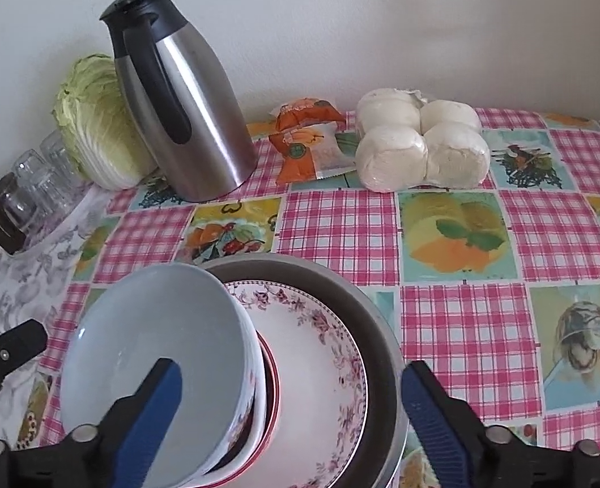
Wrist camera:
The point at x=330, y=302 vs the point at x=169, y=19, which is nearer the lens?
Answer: The point at x=330, y=302.
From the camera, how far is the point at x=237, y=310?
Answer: Approx. 140mm.
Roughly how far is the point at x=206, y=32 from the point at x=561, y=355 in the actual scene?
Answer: Approx. 586mm.
